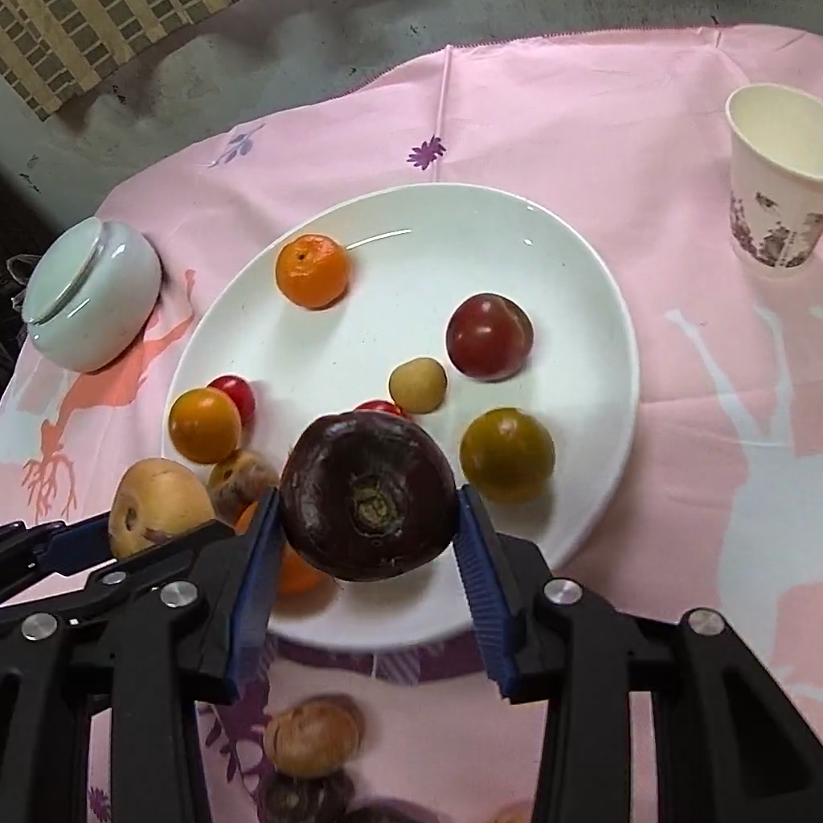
### In a mirror-image copy of the picture, is the tan fruit at pixel (162,501) farther right than the dark purple round fruit at pixel (368,486)?
yes

### Knock the tan fruit at pixel (162,501) into the dark purple round fruit at pixel (368,486): which way does the dark purple round fruit at pixel (368,486) go on camera, right or left?
right

